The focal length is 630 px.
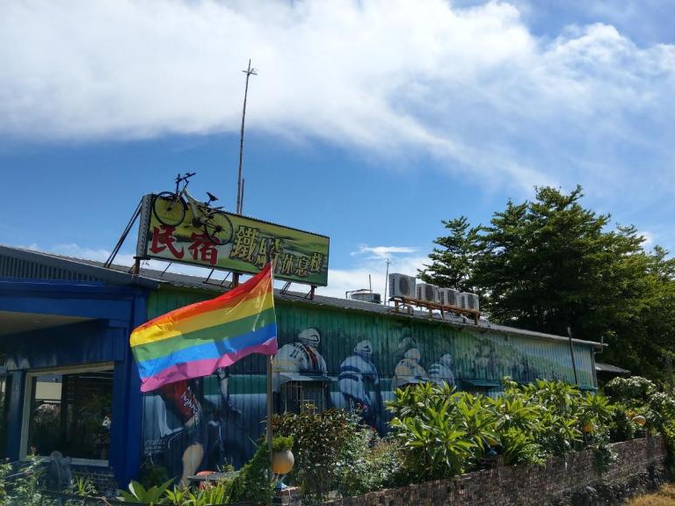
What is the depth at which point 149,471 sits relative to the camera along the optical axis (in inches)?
428

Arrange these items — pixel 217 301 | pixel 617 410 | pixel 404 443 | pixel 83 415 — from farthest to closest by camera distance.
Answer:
pixel 617 410
pixel 83 415
pixel 404 443
pixel 217 301

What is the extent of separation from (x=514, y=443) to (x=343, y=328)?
17.1 ft

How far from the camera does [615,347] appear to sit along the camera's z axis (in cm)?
3811

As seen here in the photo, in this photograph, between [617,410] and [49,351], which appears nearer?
[49,351]

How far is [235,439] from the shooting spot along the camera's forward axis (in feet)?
40.2

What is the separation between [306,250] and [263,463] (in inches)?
345

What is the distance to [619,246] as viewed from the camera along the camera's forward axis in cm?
4234

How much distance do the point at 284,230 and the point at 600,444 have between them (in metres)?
9.08

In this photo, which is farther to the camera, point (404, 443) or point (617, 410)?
point (617, 410)

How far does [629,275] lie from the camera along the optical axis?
3984 centimetres

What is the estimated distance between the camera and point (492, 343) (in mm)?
21031

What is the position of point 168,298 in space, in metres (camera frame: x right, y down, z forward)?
(-3.19, 0.85, 11.84)

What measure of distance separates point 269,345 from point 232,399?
17.4ft

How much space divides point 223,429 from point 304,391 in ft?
8.22

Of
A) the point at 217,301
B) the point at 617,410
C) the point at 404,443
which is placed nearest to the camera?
the point at 217,301

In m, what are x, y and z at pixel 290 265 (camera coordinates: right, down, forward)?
(-1.16, 0.31, 15.42)

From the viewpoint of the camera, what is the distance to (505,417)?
11986mm

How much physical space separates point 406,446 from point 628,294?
114ft

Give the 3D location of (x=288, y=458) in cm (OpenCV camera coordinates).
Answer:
(-59, 248, 758)

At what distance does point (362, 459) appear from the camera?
903 centimetres

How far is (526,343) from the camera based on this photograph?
22879mm
